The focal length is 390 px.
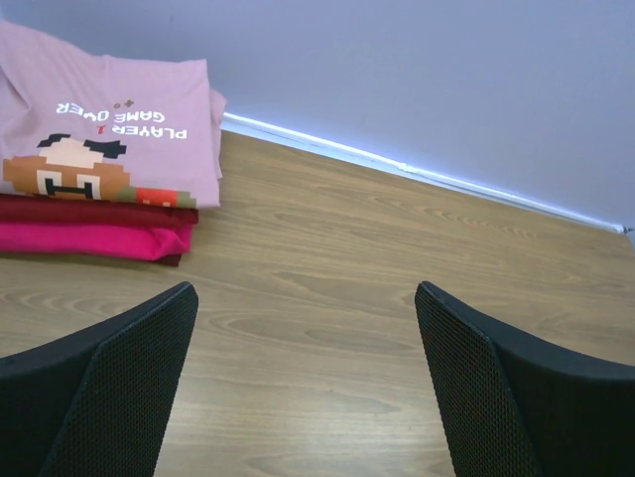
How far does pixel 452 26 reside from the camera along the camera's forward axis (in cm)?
50.0

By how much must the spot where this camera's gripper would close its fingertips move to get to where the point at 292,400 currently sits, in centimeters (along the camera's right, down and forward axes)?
(-2.6, 16.3, 29.8)

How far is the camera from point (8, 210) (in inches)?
15.46

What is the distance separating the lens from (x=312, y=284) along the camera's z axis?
1.734ft

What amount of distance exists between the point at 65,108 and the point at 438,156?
56.0 centimetres

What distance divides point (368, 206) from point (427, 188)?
0.445ft

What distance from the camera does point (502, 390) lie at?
0.262ft

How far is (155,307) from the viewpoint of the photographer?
116 millimetres

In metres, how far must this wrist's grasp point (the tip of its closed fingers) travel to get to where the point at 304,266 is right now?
0.39

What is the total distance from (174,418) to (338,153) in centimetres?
46.9

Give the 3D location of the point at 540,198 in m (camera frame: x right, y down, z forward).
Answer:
(0.440, -0.090, 0.770)

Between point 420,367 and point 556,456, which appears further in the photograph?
point 420,367

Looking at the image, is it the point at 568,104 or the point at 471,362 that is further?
the point at 568,104

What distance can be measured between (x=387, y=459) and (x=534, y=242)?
483 millimetres

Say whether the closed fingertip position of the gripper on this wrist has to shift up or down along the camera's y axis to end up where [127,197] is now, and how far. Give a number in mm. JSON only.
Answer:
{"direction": "up", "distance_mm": 67}

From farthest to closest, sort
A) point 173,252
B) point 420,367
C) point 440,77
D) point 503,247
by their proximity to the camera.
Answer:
point 503,247 > point 440,77 > point 420,367 > point 173,252

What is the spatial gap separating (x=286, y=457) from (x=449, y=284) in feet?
1.13

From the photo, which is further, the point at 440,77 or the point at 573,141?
the point at 573,141

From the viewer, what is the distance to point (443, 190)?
2.307ft

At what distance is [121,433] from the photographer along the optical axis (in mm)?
95

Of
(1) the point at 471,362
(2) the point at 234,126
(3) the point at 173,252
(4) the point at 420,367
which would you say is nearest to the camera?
(1) the point at 471,362

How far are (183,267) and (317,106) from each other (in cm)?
32.9

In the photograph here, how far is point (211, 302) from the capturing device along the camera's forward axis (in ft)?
1.56

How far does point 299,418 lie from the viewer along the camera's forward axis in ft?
1.44

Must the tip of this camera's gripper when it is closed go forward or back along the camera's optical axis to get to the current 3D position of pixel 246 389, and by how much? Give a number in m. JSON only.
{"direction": "forward", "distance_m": 0.289}

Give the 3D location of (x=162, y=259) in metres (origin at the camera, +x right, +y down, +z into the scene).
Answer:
(-0.194, 0.020, 0.476)

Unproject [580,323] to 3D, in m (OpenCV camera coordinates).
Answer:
(0.440, 0.135, 0.648)
